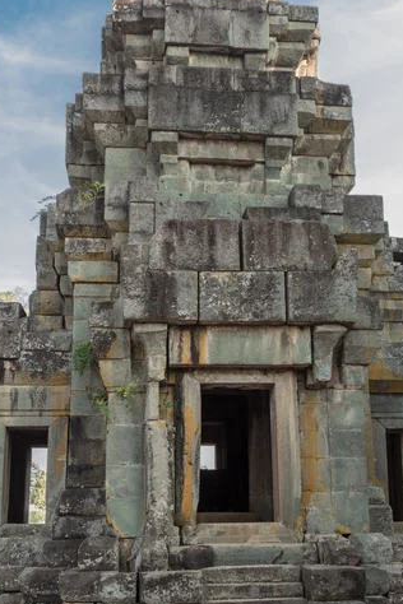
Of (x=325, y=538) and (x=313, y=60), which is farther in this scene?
(x=313, y=60)

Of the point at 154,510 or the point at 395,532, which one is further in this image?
the point at 395,532

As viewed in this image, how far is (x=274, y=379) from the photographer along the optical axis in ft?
31.1

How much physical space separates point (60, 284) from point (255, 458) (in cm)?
358

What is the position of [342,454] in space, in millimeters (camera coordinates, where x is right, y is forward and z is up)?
(1583, 9532, -1712)

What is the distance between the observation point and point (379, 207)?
35.4 ft

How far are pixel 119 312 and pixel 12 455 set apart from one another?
4762 mm

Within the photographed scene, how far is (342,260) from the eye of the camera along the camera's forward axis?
945 cm

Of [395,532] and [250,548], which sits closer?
[250,548]

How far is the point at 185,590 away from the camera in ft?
26.1

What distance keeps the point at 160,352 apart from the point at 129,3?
514 cm

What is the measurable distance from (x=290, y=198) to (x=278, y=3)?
2.88m

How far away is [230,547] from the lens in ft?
29.0

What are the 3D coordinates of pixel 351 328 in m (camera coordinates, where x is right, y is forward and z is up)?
(1.69, 9.57, -0.29)

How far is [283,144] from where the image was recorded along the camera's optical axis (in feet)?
35.0

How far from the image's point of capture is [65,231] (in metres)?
10.8

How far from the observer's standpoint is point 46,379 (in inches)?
448

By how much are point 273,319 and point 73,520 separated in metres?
3.28

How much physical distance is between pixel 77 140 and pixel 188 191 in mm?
2152

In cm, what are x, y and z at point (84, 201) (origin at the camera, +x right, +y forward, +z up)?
(-148, 1087, 127)

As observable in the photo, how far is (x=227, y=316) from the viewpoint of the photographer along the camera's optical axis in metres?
9.16
